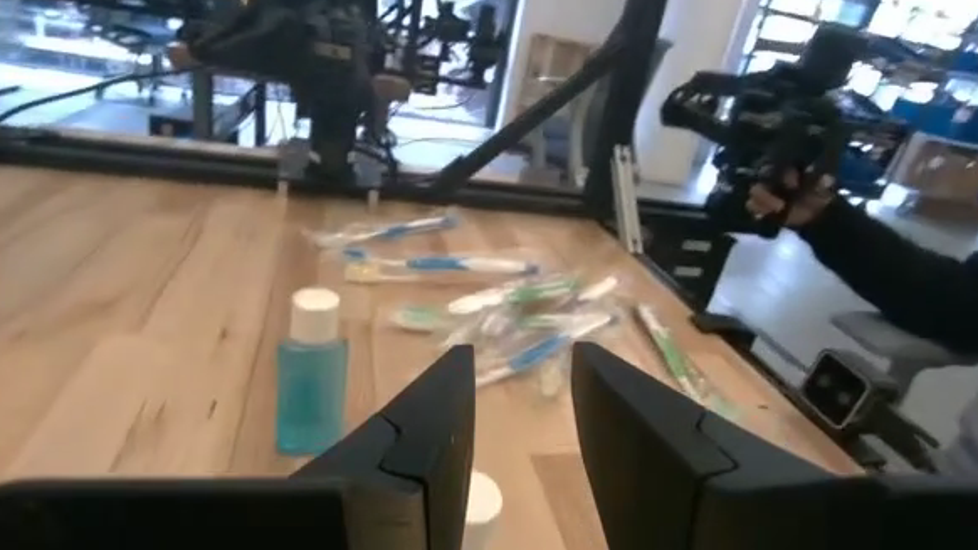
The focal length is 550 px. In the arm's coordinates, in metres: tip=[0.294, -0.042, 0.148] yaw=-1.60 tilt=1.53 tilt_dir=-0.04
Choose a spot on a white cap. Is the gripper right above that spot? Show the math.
White cap: at (316, 303)
Spot straight below the gripper: below the image
Offset right in the image ≈ -0.079 m
Offset up in the image ≈ 0.144 m
Image right, in the arm's axes = (cos(yaw), sin(yaw)) = (cos(-1.60), sin(-1.60)) = (-0.029, -1.000)
Image up, in the arm's axes = (-sin(yaw), cos(yaw)) = (1.000, -0.029)
Move = offset right × image right + offset up × image up = -0.079 × (-0.029, -1.000) + 0.144 × (1.000, -0.029) = (0.146, 0.075) m
Target = tip + move = (0.294, -0.042) + (0.146, 0.075) = (0.440, 0.033) m
Distance to move = √(0.146² + 0.075²) = 0.164 m
Lined up (within 0.02 m)? 0.164 ≥ 0.02, so no
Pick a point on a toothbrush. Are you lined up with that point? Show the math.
Toothbrush: at (432, 263)
Spot straight below the gripper: below the image
Offset right in the image ≈ -0.033 m
Offset up in the image ≈ 0.380 m
Image right, in the arm's axes = (cos(yaw), sin(yaw)) = (cos(-1.60), sin(-1.60)) = (-0.029, -1.000)
Image up, in the arm's axes = (-sin(yaw), cos(yaw)) = (1.000, -0.029)
Move = offset right × image right + offset up × image up = -0.033 × (-0.029, -1.000) + 0.380 × (1.000, -0.029) = (0.381, 0.022) m
Target = tip + move = (0.294, -0.042) + (0.381, 0.022) = (0.675, -0.020) m
Distance to move = √(0.381² + 0.022²) = 0.382 m
Lined up (within 0.02 m)? 0.382 ≥ 0.02, so no
